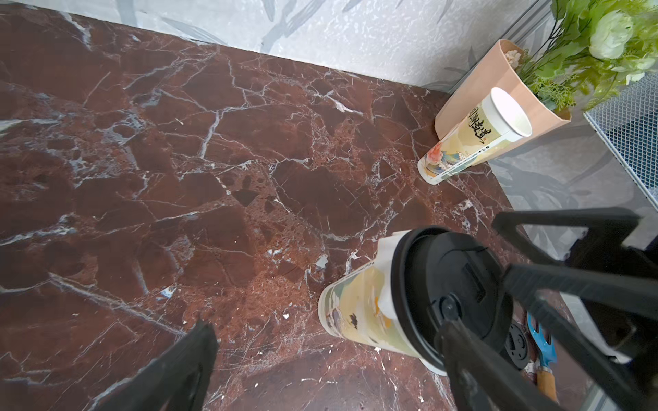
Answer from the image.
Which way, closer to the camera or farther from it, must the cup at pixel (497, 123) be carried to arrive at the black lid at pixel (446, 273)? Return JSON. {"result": "closer"}
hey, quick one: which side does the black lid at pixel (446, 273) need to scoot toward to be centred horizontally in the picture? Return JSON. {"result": "left"}
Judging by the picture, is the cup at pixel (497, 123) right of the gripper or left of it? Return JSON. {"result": "right"}
